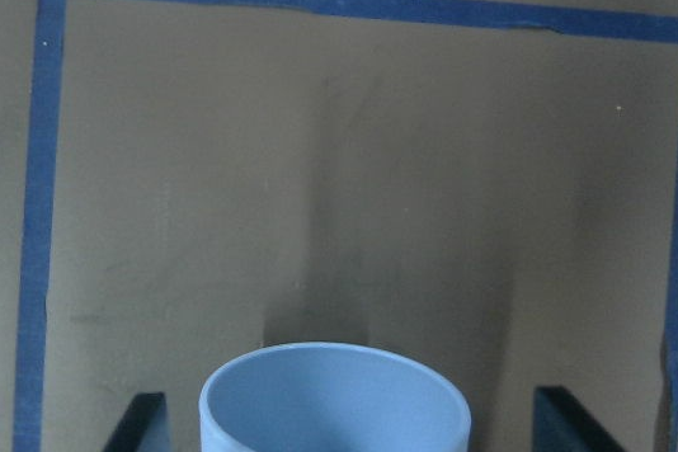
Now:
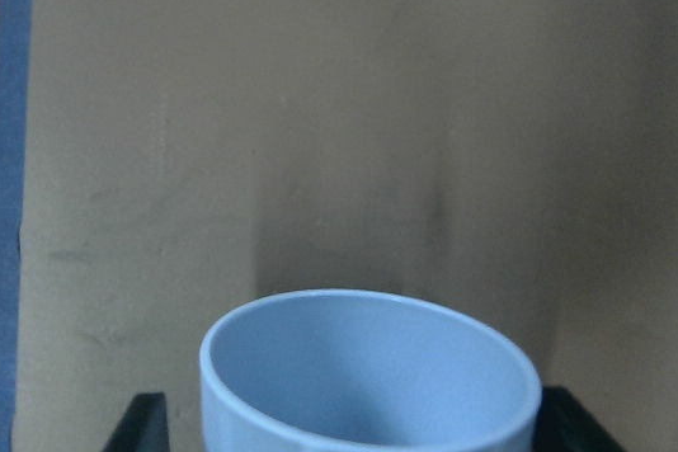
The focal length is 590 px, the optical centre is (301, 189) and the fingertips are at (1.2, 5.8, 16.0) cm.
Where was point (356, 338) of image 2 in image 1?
[330, 383]
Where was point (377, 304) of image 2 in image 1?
[345, 353]
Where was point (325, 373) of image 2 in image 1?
[305, 413]
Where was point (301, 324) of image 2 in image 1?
[284, 373]
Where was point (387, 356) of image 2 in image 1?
[356, 398]
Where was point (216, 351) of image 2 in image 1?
[212, 397]
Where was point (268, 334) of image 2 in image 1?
[257, 382]
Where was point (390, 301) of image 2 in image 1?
[355, 351]
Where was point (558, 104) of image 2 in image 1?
[489, 185]
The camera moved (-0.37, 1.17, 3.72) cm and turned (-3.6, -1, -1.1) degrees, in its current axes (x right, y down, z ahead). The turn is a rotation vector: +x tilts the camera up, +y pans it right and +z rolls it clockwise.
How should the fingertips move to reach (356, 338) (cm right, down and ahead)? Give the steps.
Match in image 1: (330, 383)
Lens distortion: small
Corrected for the turn = (330, 383) rotated by (3.6, 1, 1.1) degrees = (336, 343)
Parallax in x = 336 − 356 = -20 px
Pixels from centre = 336 − 301 = 35 px
Depth = (focal length × move right − pixels from centre × move ahead) / parallax = (590 × (-0.37) − 35 × 3.72) / (-20) = (-218.3 − 130.2) / (-20) = -348.5 / (-20) = 17.4 cm
Right of the camera = (x − centre x) × depth / focal length = (356 − 301) × 17.4 / 590 = 1.6 cm
Down from the camera = (y − centre y) × depth / focal length = (338 − 189) × 17.4 / 590 = 4.4 cm
From the fingertips = (right, down, depth) − fingertips = (1.6, 4.4, 17.4) − (1.2, 5.8, 16.0) = (0.4, -1.4, 1.4) cm
Is that point where the fingertips would close? maybe
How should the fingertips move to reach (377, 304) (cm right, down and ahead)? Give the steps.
Match in image 1: (345, 353)
Lens distortion: small
Corrected for the turn = (345, 353) rotated by (3.6, 1, 1.1) degrees = (352, 315)
Parallax in x = 352 − 377 = -25 px
Pixels from centre = 352 − 301 = 51 px
Depth = (focal length × move right − pixels from centre × move ahead) / parallax = (590 × (-0.37) − 51 × 3.72) / (-25) = (-218.3 − 189.72) / (-25) = -408.02 / (-25) = 16.3 cm
Right of the camera = (x − centre x) × depth / focal length = (377 − 301) × 16.3 / 590 = 2.1 cm
Down from the camera = (y − centre y) × depth / focal length = (304 − 189) × 16.3 / 590 = 3.2 cm
From the fingertips = (right, down, depth) − fingertips = (2.1, 3.2, 16.3) − (1.2, 5.8, 16.0) = (0.9, -2.6, 0.3) cm
Is that point where the fingertips would close? no
